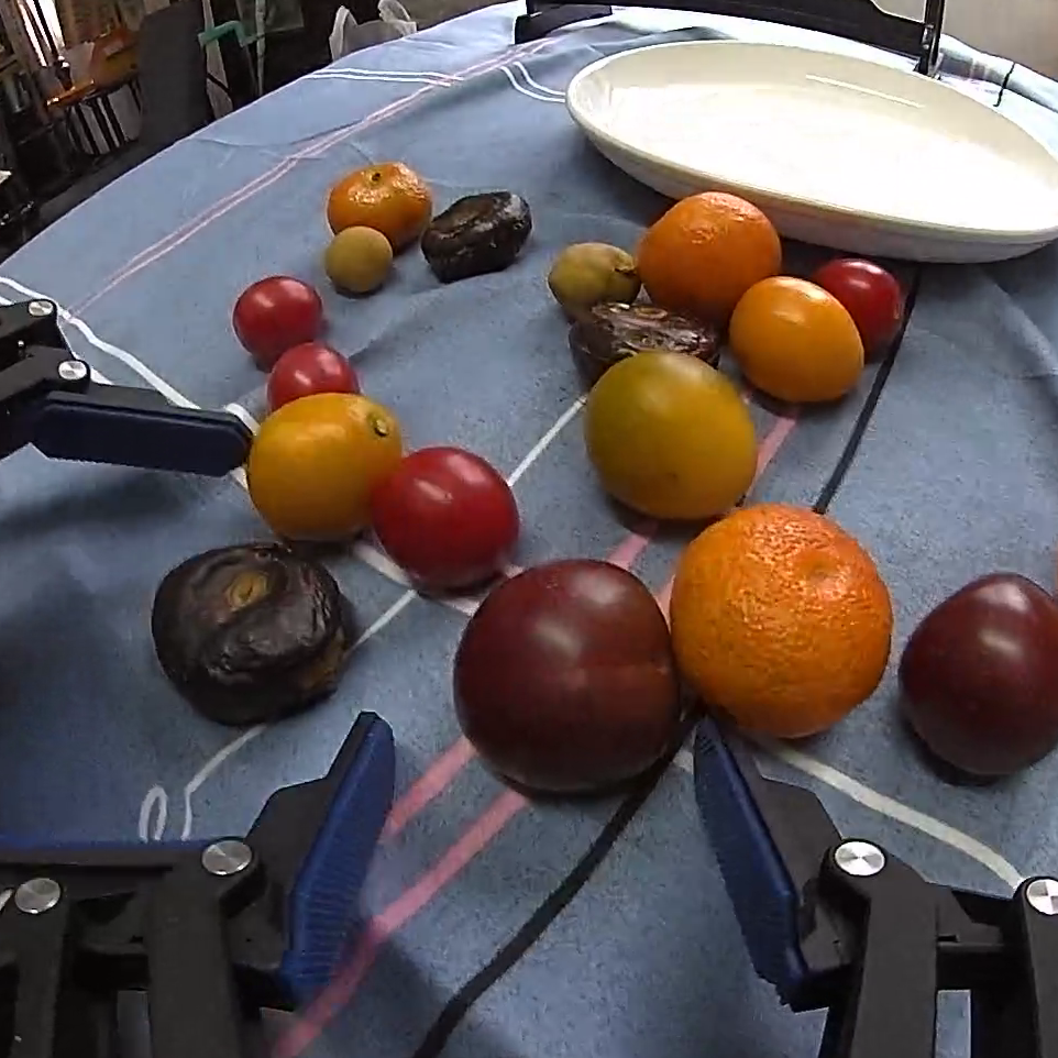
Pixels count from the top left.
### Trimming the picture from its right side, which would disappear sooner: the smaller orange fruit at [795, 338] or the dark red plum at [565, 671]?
the smaller orange fruit

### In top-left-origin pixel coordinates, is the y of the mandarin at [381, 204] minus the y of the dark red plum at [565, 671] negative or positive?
negative

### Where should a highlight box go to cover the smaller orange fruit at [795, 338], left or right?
right

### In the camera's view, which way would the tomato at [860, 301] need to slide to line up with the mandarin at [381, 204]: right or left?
left

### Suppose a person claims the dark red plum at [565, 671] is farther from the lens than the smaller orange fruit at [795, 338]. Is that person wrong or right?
wrong

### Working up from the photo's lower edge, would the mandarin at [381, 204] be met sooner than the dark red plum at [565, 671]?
no

